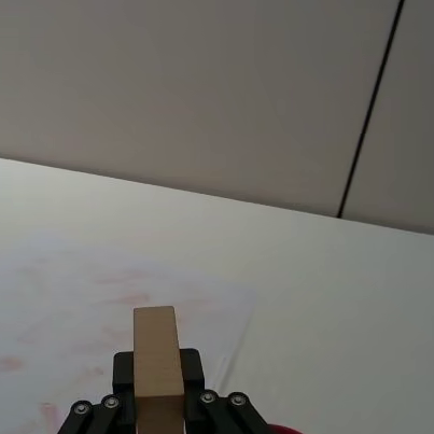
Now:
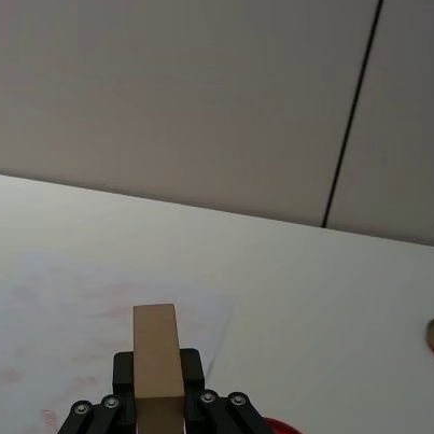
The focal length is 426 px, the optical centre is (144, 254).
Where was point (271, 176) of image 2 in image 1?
[289, 164]
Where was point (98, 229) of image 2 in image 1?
[104, 215]
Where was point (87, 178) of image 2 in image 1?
[94, 163]
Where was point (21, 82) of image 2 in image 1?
[27, 59]
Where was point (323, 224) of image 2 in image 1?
[339, 214]
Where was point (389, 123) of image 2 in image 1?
[418, 109]
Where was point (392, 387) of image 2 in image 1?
[422, 388]
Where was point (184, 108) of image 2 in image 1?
[199, 89]
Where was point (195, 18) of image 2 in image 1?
out of view
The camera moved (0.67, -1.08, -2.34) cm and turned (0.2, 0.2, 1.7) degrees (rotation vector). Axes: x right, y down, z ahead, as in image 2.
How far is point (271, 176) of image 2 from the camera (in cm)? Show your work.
Same point in image 1: (289, 164)
Lens distortion: small
Corrected for the turn = (289, 164) rotated by (-0.2, -0.2, -1.7) degrees = (285, 161)
Parallax in y = 161 − 176 = -15 px
Pixels from centre = 161 − 254 = -93 px
Depth = (focal length × move down − pixels from centre × move ahead) / parallax = (426 × (-1.08) − (-93) × (-2.34)) / (-15) = (-460.08 − 217.62) / (-15) = -677.7 / (-15) = 45.2 cm
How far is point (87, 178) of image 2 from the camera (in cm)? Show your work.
Same point in image 1: (94, 163)
Lens distortion: small
Corrected for the turn = (94, 163) rotated by (-0.2, -0.2, -1.7) degrees = (90, 166)
Parallax in y = 166 − 178 = -12 px
Pixels from centre = 166 − 254 = -88 px
Depth = (focal length × move down − pixels from centre × move ahead) / parallax = (426 × (-1.08) − (-88) × (-2.34)) / (-12) = (-460.08 − 205.92) / (-12) = -666 / (-12) = 55.5 cm
